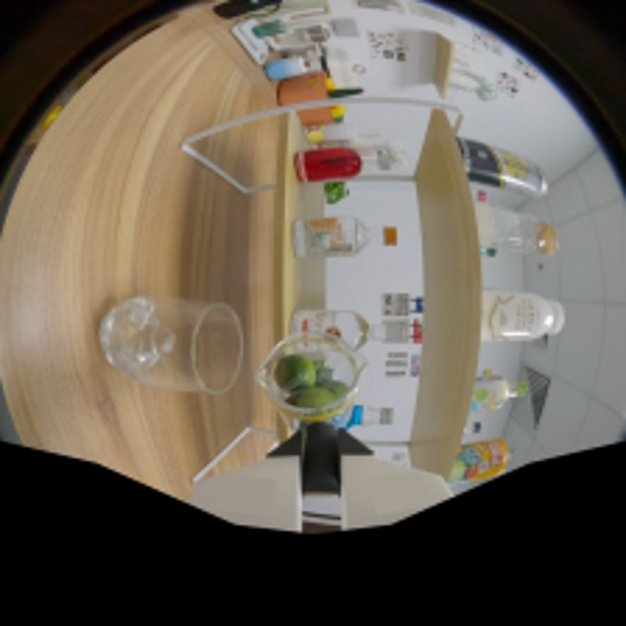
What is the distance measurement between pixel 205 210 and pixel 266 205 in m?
0.242

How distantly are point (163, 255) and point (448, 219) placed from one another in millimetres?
322

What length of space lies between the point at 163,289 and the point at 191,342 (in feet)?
0.559

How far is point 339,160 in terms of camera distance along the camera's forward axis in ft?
0.689

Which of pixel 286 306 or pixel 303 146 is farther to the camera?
pixel 303 146

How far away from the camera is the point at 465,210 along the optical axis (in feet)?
0.549

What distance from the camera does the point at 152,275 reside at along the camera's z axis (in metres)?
0.230

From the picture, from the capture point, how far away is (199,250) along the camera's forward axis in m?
0.314

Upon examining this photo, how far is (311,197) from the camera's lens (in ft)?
0.978

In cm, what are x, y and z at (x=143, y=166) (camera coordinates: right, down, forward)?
(-19.1, -16.8, 18.2)

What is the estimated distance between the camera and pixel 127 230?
0.605 ft

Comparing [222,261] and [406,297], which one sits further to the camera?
[406,297]

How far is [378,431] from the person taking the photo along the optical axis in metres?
2.032

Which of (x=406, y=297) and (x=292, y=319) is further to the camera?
(x=406, y=297)

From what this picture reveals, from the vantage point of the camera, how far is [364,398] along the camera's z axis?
204.0 centimetres

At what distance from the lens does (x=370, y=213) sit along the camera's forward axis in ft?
6.315

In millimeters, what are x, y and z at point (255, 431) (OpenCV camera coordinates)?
(-117, 239, 449)

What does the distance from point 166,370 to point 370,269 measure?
6.423 feet

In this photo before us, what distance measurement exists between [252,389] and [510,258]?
237.1cm

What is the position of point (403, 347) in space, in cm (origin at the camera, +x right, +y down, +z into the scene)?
(75.8, 27.8, 193.7)

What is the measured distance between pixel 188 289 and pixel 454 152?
0.349 meters

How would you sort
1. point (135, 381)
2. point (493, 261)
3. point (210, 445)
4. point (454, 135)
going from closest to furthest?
point (454, 135) → point (135, 381) → point (210, 445) → point (493, 261)

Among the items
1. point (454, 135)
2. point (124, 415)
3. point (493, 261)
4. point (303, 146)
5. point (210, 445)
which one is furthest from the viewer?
point (493, 261)
